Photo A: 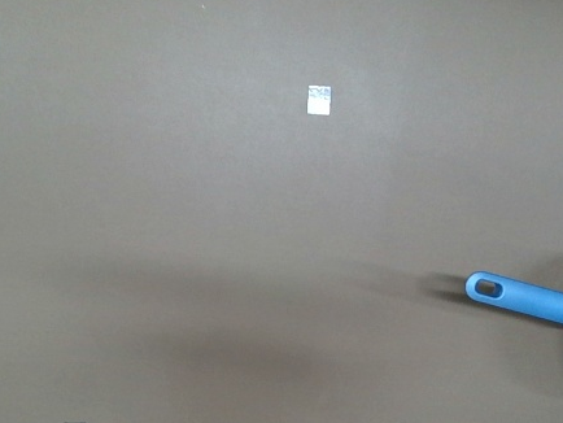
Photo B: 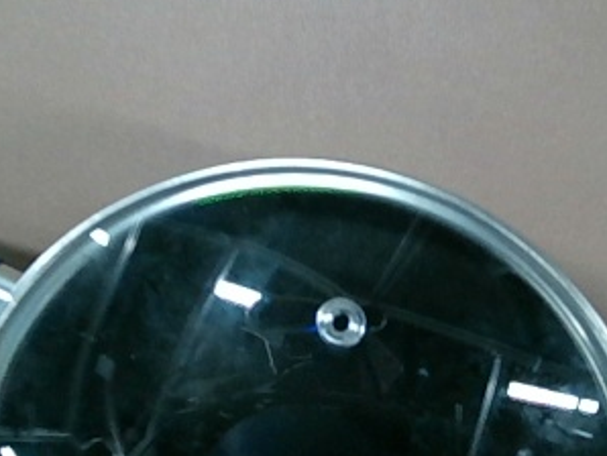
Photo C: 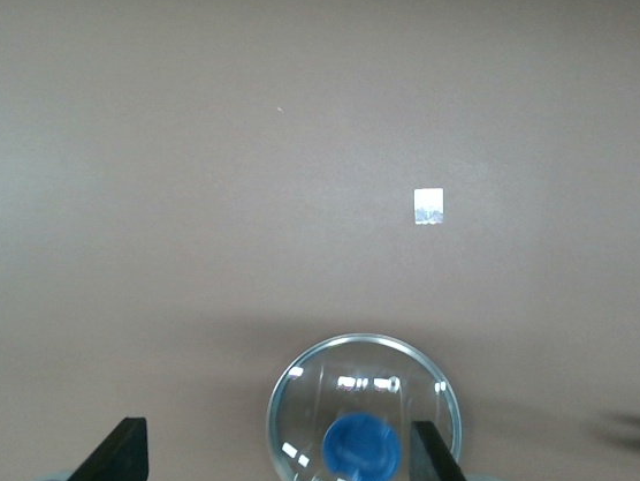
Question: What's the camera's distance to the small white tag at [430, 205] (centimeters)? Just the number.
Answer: 39.6

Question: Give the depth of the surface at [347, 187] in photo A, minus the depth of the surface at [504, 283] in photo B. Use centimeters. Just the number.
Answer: 39.5

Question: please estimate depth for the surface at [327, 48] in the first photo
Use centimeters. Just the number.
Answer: 56.5

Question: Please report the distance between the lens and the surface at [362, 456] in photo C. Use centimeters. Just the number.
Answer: 34.7

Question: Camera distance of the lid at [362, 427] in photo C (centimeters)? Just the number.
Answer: 35.0

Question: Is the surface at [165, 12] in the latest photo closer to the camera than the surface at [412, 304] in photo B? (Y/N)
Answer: N.

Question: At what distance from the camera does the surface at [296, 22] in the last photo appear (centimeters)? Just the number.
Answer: 41.2

